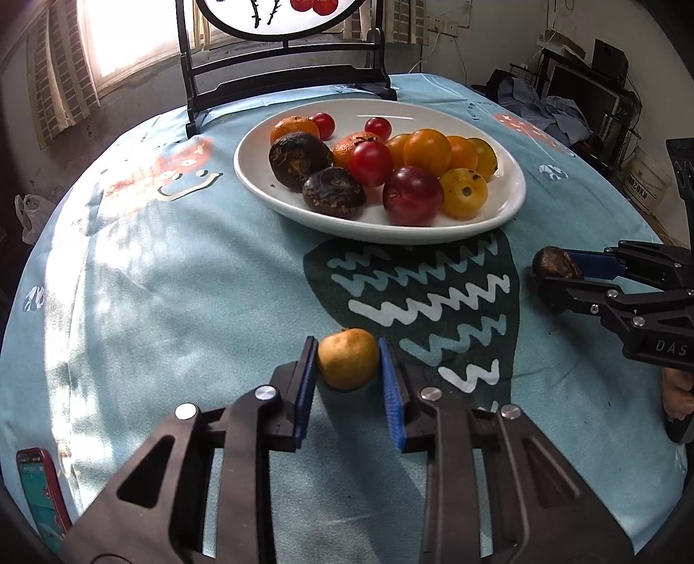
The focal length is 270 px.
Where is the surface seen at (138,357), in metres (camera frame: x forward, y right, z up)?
(0.116, -0.123, -0.049)

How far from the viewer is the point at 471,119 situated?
0.34 metres

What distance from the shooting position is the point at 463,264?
0.17 meters

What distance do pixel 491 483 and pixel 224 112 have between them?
0.54m

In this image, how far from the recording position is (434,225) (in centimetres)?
17.7

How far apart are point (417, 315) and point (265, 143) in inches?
8.19

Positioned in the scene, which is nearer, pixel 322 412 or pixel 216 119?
pixel 322 412

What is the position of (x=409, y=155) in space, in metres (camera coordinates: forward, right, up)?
(0.167, 0.043, 0.082)

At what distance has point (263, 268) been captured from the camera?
0.511 feet

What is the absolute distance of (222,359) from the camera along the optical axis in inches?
4.81

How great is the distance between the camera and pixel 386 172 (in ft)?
0.54

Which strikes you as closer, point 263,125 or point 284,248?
point 284,248

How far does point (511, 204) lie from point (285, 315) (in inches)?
6.59

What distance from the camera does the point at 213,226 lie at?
0.18 meters

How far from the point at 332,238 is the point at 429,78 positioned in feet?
2.14

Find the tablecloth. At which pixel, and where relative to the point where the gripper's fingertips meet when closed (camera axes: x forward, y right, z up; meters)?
(174, 282), offset (0.019, -0.113, 0.030)

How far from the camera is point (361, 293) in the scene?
0.457ft

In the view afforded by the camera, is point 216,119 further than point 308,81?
No
